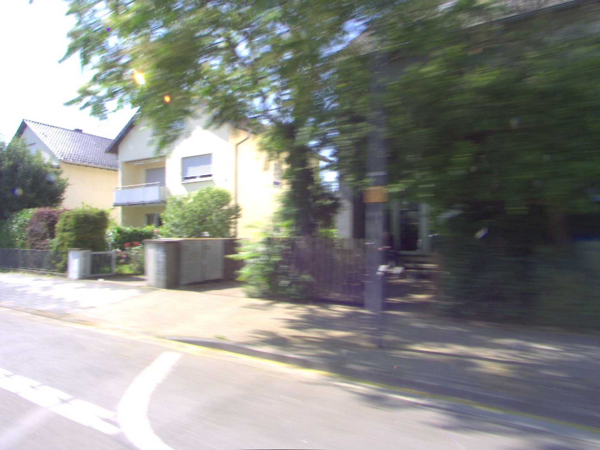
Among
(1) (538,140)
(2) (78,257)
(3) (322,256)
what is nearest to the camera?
(1) (538,140)

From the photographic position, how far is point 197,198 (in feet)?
53.3

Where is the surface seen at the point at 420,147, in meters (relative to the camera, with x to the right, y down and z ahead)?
(1.80, -1.12, 5.64)

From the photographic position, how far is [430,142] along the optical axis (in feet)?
17.2

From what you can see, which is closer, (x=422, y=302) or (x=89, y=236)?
(x=422, y=302)

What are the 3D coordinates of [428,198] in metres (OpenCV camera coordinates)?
(1.93, -0.38, 5.67)

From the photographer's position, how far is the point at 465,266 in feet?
20.4

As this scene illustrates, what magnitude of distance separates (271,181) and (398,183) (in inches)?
618

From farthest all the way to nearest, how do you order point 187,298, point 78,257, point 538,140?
point 78,257
point 187,298
point 538,140

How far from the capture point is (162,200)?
20.5 m

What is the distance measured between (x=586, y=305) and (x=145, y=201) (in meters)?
20.4

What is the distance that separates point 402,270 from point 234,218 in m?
8.98

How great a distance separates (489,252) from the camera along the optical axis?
7.28m

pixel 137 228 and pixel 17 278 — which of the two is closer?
pixel 17 278

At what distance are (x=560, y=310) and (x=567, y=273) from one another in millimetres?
534

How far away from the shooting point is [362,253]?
7284 mm

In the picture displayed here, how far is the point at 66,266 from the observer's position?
40.4ft

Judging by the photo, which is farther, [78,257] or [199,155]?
[199,155]

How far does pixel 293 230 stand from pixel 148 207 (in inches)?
696

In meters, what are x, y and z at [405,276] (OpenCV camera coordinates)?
(3.15, 1.48, 11.20)

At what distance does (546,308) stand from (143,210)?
22672mm

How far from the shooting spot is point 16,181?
16.9 metres

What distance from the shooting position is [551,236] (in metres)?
7.26
